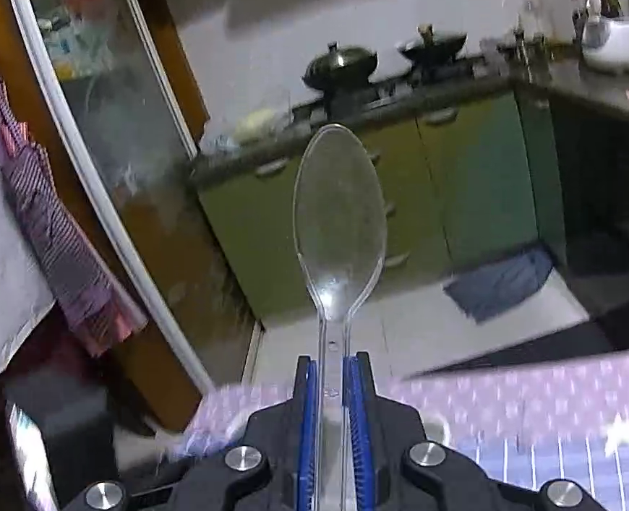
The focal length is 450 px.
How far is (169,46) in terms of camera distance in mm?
1776

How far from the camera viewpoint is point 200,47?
190.4cm

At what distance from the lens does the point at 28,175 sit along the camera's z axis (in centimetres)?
100.6

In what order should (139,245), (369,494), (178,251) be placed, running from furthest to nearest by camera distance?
(178,251), (139,245), (369,494)

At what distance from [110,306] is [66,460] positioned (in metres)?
1.230

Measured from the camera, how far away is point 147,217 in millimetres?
1341

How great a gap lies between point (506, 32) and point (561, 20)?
0.301m

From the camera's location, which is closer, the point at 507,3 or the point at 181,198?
the point at 181,198

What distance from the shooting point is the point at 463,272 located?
1.825 m

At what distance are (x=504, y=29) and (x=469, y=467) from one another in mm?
2241

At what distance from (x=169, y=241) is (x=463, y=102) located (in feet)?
3.722

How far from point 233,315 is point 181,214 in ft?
1.512

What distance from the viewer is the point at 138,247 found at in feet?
4.104

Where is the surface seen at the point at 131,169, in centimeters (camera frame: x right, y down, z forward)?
(-58.4, -27.6, 132.5)

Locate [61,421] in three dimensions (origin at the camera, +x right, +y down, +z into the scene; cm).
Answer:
(-8.6, 5.5, 12.5)

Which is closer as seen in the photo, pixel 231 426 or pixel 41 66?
pixel 231 426

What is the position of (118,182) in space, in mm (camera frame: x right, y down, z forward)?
(-586, -219, 1228)

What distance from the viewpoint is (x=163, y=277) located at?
1.334m

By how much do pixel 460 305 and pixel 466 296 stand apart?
5.2 centimetres

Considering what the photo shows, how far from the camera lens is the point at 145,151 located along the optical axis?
4.714ft

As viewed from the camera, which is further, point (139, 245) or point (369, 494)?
point (139, 245)

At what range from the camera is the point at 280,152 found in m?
1.595

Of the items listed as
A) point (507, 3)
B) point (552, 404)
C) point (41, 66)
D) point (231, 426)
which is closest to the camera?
point (552, 404)
